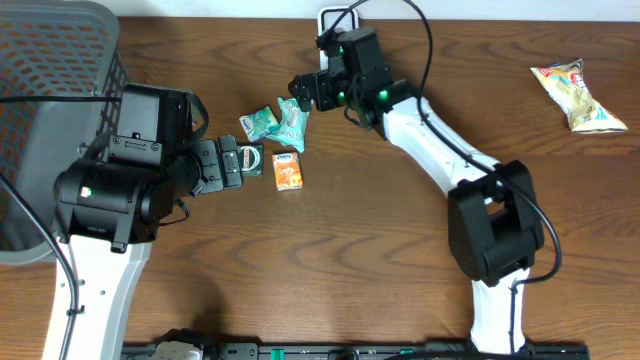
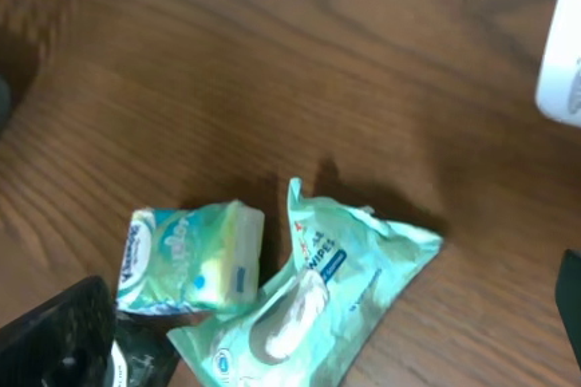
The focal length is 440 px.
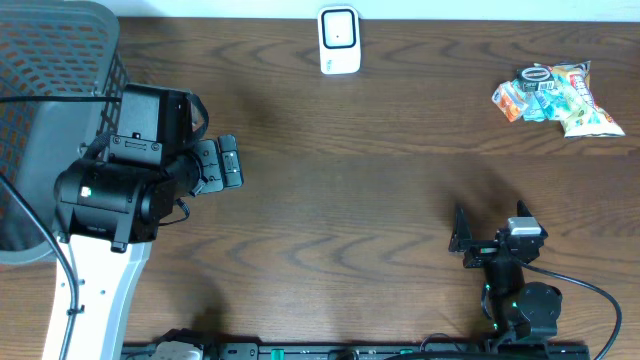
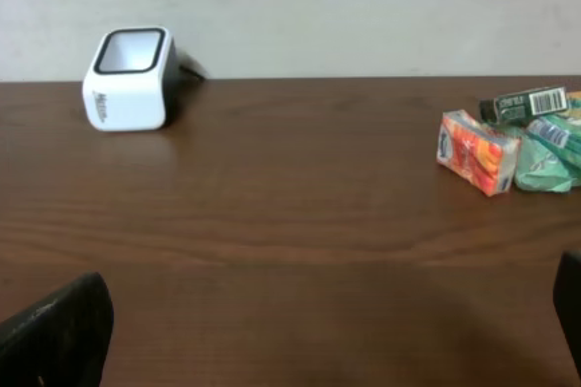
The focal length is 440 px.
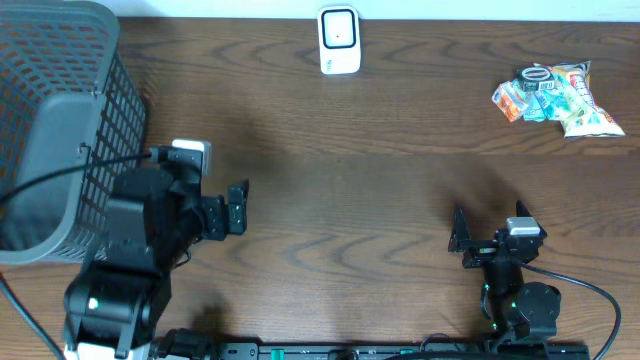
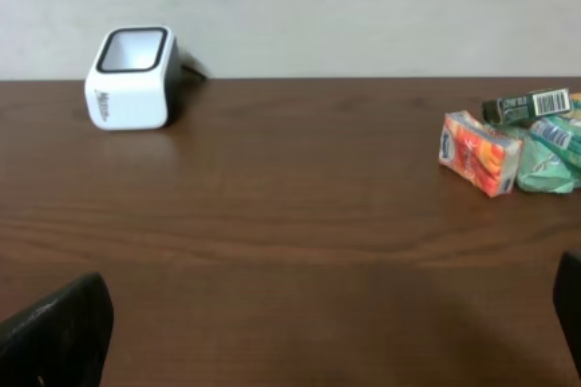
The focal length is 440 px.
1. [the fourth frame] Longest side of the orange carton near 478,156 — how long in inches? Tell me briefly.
About 2.8 inches, I think.
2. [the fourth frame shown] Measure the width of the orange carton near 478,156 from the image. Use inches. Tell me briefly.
Roughly 2.0 inches.
